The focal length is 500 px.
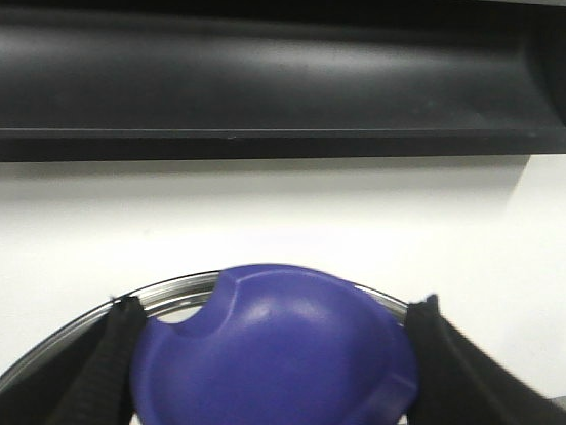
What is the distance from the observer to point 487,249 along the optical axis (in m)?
0.51

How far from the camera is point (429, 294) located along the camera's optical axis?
1.679ft

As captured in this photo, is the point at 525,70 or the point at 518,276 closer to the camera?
the point at 525,70

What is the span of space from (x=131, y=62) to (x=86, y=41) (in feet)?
0.10

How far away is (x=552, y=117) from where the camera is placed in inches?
16.80

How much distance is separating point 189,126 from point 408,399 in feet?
0.95

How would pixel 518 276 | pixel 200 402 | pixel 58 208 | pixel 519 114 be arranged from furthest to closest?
pixel 518 276
pixel 519 114
pixel 58 208
pixel 200 402

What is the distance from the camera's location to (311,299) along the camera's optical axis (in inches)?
4.60

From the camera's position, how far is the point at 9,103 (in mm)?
324

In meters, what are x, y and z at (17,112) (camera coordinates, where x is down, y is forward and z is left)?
(-0.064, 0.324, 0.171)

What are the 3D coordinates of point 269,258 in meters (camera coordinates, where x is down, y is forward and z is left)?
(0.041, 0.456, 0.012)

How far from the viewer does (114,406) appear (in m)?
0.07

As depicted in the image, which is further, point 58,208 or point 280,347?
point 58,208

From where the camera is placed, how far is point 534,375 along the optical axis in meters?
0.58

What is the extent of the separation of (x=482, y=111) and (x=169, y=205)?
269 millimetres

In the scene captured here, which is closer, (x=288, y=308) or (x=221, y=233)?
(x=288, y=308)

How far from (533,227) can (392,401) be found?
1.591 feet

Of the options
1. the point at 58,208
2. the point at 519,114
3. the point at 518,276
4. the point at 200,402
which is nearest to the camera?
the point at 200,402

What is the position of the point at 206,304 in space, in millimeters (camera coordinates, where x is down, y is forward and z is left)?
(21, 115, 17)

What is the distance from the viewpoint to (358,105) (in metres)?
0.39

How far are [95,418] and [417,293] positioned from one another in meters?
0.47

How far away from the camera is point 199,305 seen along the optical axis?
0.591 feet

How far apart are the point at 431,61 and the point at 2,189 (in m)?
0.35
